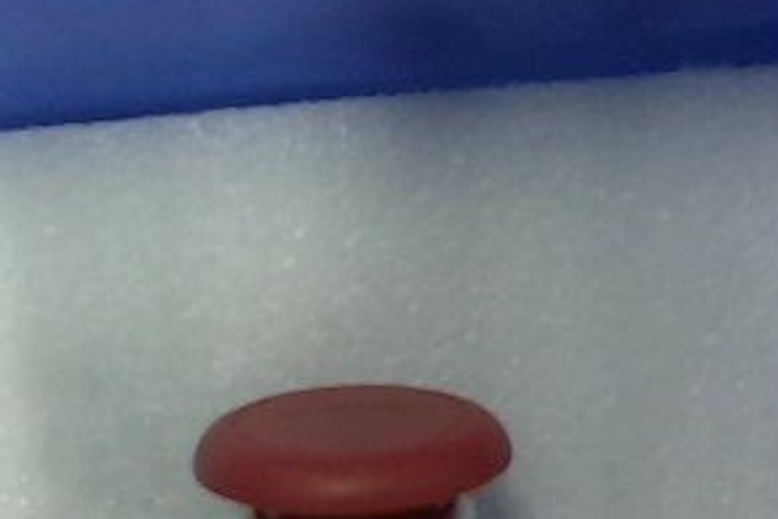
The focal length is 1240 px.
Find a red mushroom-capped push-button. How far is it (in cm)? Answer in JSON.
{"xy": [348, 464], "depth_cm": 13.8}
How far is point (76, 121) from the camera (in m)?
0.175
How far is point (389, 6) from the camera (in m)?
0.156
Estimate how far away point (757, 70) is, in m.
0.174
